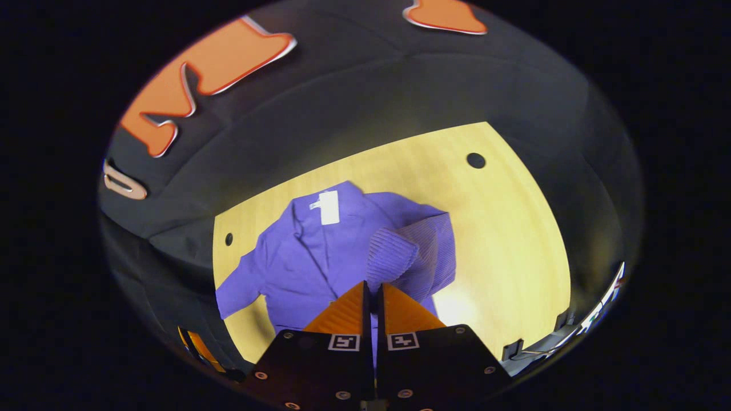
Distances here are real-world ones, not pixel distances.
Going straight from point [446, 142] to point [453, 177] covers 0.13 meters.
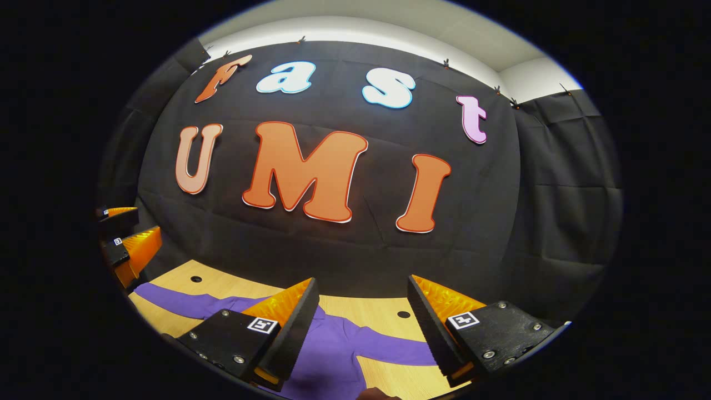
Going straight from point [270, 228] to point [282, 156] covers 0.26 meters.
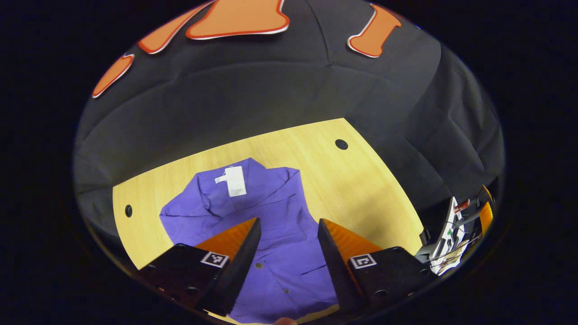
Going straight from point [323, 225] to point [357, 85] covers 0.53 meters.
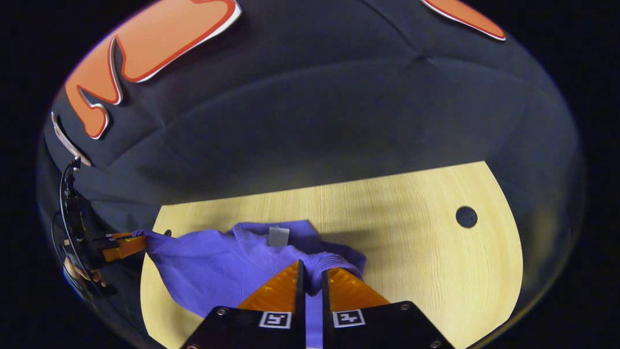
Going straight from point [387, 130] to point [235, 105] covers 0.20 meters.
